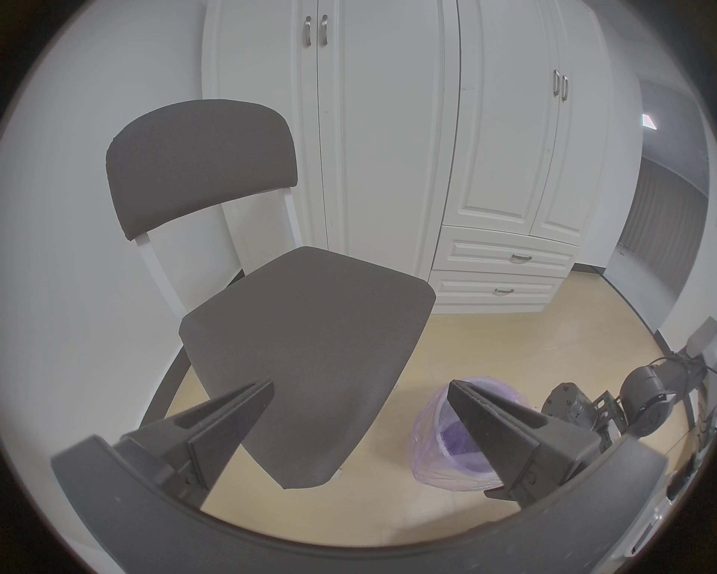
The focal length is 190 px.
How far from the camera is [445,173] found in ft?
1.695

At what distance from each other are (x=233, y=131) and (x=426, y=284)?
484 millimetres

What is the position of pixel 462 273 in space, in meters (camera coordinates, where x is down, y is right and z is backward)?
(-0.059, 0.431, -0.741)

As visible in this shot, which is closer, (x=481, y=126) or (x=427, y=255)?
(x=481, y=126)

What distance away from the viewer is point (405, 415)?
21.35 inches

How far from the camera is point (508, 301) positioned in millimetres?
821

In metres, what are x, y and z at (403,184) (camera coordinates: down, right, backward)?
(-0.321, 0.140, -0.551)

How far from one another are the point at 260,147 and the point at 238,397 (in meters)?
0.449

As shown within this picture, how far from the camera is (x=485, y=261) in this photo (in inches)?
27.17

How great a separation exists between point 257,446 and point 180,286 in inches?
31.66

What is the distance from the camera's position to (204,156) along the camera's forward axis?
24.2 centimetres

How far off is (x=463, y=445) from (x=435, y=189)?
74.0cm

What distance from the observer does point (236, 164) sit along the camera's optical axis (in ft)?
0.967

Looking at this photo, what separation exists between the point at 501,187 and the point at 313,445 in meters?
0.811

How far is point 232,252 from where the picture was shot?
95.5 cm

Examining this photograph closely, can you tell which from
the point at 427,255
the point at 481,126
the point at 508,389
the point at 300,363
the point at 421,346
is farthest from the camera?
the point at 421,346

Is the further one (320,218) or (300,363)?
(320,218)

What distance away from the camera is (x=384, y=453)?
17.79 inches

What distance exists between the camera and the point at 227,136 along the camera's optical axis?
0.259m

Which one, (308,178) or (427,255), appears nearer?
(308,178)

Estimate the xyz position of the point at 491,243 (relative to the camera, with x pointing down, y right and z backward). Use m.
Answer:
(-0.170, 0.510, -0.640)

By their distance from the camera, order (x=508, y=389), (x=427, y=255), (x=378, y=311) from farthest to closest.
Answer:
(x=427, y=255) → (x=508, y=389) → (x=378, y=311)

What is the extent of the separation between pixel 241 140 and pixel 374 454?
0.833 m
